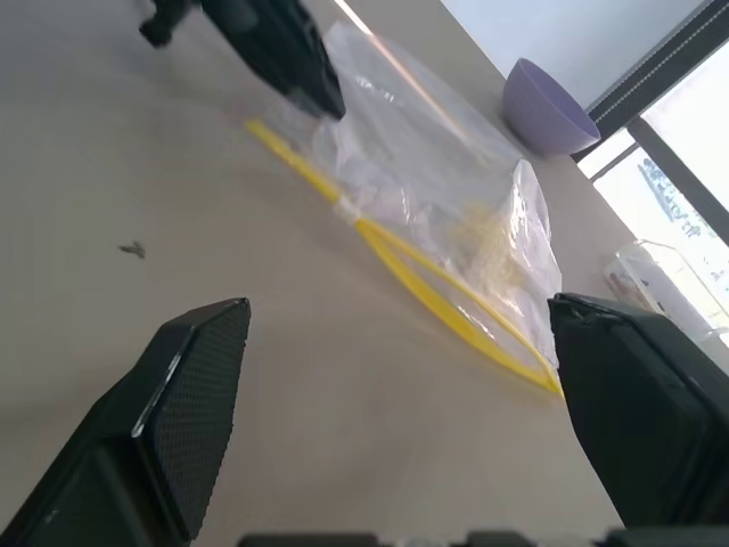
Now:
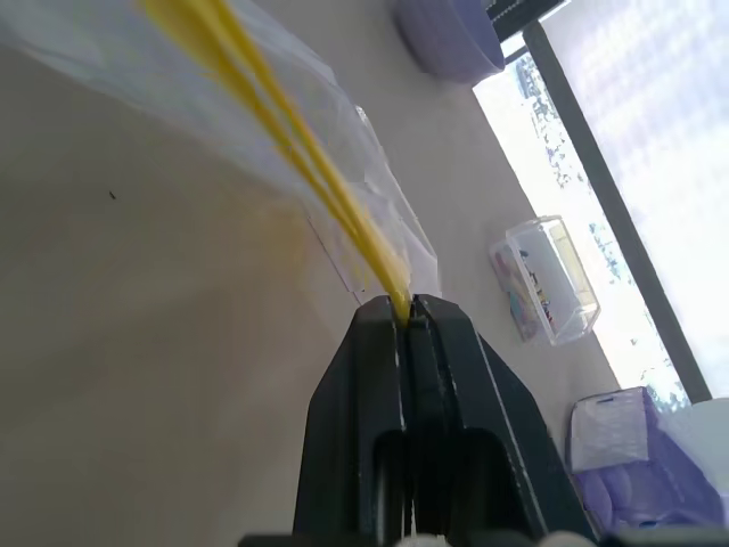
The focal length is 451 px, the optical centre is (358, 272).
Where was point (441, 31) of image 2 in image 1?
[539, 116]
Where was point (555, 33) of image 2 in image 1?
[663, 121]
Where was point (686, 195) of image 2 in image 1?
out of view
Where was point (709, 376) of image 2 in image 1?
out of view
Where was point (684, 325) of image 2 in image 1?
out of view
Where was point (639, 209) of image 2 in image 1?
out of view
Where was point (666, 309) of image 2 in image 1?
out of view
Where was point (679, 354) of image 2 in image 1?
out of view
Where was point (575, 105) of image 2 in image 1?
[699, 178]
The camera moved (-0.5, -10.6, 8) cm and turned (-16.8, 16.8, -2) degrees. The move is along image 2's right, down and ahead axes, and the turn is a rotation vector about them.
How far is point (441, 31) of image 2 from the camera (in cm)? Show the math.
In image 1: (539, 116)
Lens distortion: small
Corrected for the turn = (539, 116) rotated by (16.8, -16.8, 2) degrees = (421, -29)
Disparity in y = -29 − 31 = -60 px
Pixels from centre = -29 − 272 = -301 px
Depth = (focal length × move down − pixels from centre × move ahead) / disparity = (451 × (-10.6) − (-301) × 8) / (-60) = (-4780.6 − (-2408)) / (-60) = -2372.6 / (-60) = 39.5 cm
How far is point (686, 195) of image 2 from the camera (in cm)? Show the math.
In image 1: out of view, so can't triangulate
Depth by eye ≈ 75.0 cm
